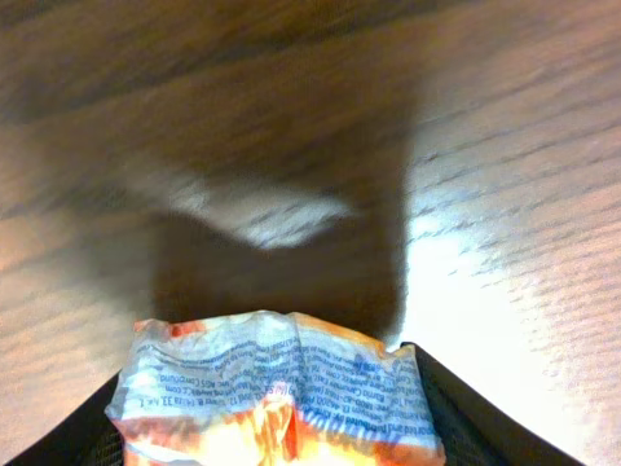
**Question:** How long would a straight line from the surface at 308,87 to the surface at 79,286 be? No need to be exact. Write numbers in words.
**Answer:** Six centimetres

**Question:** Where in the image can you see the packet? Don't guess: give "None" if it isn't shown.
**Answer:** 272,390

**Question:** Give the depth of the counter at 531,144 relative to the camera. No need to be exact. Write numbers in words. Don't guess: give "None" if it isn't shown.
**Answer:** Eight centimetres

